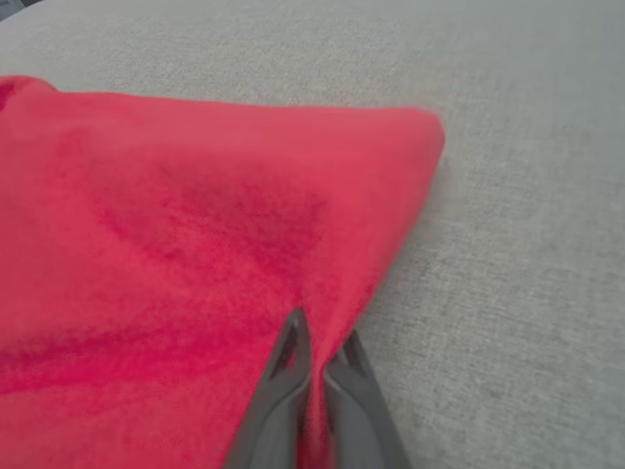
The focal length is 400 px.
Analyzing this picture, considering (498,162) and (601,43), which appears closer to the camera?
(498,162)

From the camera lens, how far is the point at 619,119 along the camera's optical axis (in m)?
0.134

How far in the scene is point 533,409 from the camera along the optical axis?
0.089 m

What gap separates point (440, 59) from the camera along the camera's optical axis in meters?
0.180

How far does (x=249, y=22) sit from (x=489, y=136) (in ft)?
0.594

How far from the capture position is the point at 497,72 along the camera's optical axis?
0.541 feet

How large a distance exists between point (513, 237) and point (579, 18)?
127 mm

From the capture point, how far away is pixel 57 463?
0.097 m

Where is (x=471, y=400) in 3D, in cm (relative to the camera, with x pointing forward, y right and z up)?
(9.3, 3.9, -4.0)

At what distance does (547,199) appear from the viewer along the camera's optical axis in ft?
0.394

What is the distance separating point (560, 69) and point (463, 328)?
11.6 centimetres

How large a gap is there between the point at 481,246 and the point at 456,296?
0.70 inches

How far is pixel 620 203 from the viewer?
0.114m

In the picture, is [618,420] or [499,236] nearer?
[618,420]

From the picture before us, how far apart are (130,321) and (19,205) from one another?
0.252ft

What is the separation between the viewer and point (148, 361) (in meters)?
0.112

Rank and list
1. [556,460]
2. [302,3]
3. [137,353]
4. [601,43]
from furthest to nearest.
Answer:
[302,3], [601,43], [137,353], [556,460]

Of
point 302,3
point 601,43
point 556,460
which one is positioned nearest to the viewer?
point 556,460

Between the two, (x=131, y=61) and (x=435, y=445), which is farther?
(x=131, y=61)

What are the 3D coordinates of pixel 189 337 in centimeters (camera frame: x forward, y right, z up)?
(11.3, -3.6, -3.0)

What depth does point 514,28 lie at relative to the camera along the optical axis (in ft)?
0.603

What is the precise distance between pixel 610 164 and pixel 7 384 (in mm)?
197

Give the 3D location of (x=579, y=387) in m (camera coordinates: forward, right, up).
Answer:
(0.089, 0.062, -0.035)
